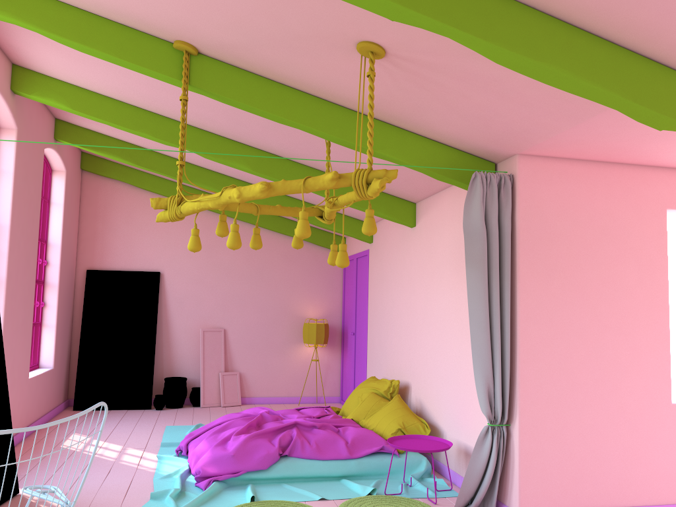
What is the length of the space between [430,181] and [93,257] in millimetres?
6174

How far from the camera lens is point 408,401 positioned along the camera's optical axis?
6986 mm

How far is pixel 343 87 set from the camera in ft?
14.6

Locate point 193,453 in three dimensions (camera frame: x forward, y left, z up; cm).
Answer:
(589, 146, -195)

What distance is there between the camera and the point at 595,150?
15.0 feet

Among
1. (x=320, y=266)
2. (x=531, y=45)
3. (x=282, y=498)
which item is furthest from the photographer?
(x=320, y=266)

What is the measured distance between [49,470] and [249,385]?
14.6ft

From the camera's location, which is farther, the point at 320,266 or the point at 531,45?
the point at 320,266

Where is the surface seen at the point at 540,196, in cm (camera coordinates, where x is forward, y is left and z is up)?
(476, -164, 52)

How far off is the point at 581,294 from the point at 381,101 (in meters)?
2.25

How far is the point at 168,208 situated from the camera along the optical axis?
4392 millimetres

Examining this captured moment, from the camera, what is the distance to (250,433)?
597cm

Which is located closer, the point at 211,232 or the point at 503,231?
the point at 503,231

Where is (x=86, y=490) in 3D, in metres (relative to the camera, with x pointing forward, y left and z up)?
(5.15, 2.21, -2.03)

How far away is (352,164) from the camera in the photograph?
6240 millimetres

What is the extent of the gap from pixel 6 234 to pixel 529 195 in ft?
17.5

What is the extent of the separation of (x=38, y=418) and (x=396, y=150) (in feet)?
19.9

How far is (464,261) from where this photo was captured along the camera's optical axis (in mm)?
5636

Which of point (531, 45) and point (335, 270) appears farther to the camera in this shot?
point (335, 270)

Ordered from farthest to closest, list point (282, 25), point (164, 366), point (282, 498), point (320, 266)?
point (320, 266) → point (164, 366) → point (282, 498) → point (282, 25)

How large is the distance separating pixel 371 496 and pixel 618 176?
346cm

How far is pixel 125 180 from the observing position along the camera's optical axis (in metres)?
9.71

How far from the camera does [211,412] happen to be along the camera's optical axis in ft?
30.0
